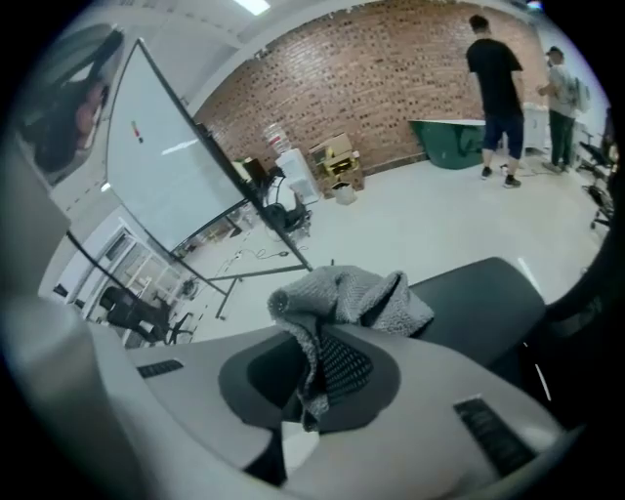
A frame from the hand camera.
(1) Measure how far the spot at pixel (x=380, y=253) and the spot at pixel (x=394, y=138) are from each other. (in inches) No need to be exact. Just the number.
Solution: 72
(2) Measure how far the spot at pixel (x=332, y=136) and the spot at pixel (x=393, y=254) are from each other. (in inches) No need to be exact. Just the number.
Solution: 75
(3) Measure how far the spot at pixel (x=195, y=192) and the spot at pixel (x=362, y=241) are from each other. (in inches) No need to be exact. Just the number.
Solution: 49
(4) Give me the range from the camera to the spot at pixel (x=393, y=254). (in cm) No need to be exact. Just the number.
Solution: 105
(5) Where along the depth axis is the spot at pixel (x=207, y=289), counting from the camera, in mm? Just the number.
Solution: 2136
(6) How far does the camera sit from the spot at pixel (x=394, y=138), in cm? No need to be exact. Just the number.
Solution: 167
